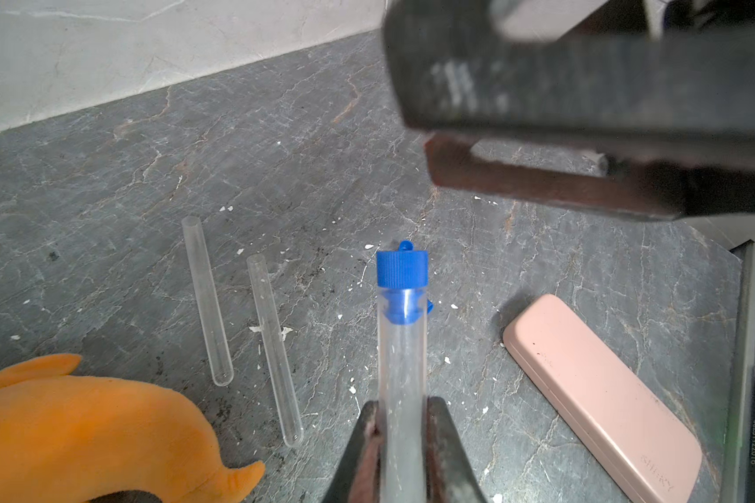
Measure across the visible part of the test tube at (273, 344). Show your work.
Actual span ≈ 15.9 cm
Opposite edges: (254, 254), (296, 446)
Apparent span = √((296 - 254)² + (446 - 254)²) = 197 px
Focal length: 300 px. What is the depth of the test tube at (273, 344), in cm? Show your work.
Depth = focal length × actual span / apparent span = 300 × 15.9 / 197 = 24.2 cm
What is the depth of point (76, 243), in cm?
25.6
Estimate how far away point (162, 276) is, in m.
0.26
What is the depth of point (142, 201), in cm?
29.0
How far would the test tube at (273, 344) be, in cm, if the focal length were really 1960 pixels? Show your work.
Depth = focal length × actual span / apparent span = 1960 × 15.9 / 197 = 158.2 cm
